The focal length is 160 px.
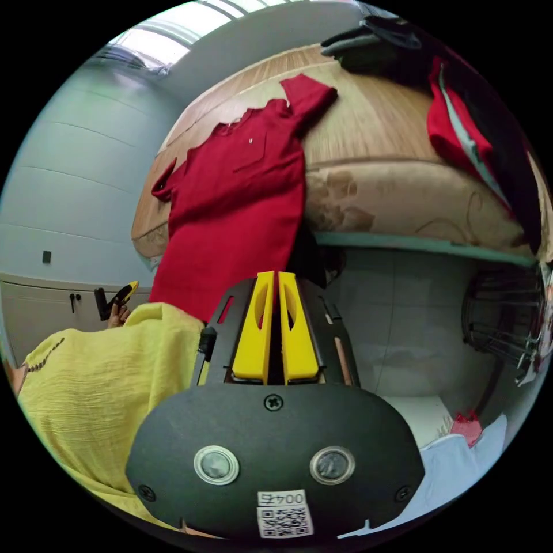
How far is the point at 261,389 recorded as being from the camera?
50 millimetres

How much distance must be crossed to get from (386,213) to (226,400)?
0.329m

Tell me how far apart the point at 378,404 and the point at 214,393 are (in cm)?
6.0

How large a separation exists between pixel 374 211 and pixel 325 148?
14.6 centimetres

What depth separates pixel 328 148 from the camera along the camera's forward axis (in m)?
0.226

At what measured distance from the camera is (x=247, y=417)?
4.1cm

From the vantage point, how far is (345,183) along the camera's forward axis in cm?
22.5

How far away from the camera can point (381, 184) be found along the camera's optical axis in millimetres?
198

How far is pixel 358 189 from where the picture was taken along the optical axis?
0.738 feet

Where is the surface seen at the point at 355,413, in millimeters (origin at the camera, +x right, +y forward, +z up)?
(27, 41, -45)

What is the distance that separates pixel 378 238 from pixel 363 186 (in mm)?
132

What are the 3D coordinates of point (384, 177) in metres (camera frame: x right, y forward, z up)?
(0.168, 0.189, 0.167)

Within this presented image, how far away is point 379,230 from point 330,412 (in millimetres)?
336

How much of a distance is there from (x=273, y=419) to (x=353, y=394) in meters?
0.029

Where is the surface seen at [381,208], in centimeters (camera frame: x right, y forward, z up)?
(18.1, 23.0, 13.0)

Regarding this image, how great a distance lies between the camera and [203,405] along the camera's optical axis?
1.69 inches

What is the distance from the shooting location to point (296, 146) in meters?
0.258

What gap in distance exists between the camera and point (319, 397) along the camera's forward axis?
0.153 ft
